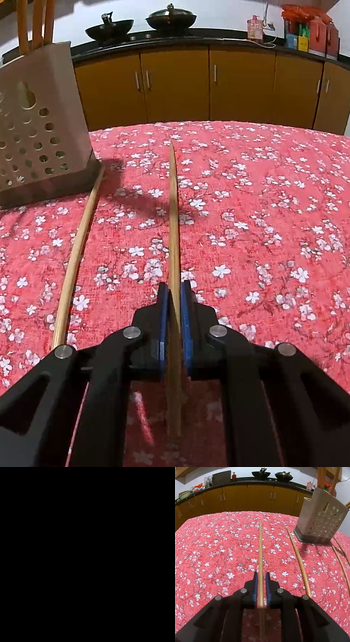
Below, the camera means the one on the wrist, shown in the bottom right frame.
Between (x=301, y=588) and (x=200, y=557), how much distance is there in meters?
0.20

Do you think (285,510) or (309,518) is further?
(285,510)

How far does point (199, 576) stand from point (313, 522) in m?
0.26

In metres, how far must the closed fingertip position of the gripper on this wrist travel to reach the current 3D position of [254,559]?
0.04

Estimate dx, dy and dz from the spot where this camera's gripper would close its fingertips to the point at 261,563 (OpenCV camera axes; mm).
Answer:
(-1, -20, 7)

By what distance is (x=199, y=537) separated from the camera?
0.18 meters

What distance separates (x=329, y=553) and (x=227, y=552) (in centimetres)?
26.5

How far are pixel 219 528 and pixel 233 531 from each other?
5.2 cm

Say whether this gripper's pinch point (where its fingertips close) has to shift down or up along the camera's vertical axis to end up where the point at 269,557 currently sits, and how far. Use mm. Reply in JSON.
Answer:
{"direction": "up", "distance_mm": 29}

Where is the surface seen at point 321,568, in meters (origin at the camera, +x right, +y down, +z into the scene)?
(0.130, 0.030, 0.146)

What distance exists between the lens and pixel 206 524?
0.22 metres

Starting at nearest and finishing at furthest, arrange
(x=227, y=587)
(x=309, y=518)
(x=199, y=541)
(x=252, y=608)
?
(x=252, y=608) → (x=227, y=587) → (x=309, y=518) → (x=199, y=541)

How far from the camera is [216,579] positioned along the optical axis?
0.12 metres

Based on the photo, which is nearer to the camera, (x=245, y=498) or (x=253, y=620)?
(x=253, y=620)

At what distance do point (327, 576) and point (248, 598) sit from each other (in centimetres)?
16.5

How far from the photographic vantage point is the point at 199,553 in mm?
144

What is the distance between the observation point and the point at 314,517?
13.8 centimetres

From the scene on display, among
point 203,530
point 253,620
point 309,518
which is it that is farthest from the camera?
point 203,530

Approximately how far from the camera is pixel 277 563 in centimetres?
14.7

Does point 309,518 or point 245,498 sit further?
point 245,498

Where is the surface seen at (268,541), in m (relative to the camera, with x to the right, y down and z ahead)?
(0.014, -0.029, 0.184)

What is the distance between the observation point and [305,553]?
0.17 meters

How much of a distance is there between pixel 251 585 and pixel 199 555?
0.461ft

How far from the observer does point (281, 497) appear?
1.01 metres

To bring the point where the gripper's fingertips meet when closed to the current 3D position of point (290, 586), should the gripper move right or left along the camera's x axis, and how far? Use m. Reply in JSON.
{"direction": "right", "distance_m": 0.047}

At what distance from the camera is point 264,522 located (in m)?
0.23

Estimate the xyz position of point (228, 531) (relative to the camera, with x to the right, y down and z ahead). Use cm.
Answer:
(-8.8, -5.9, 19.7)
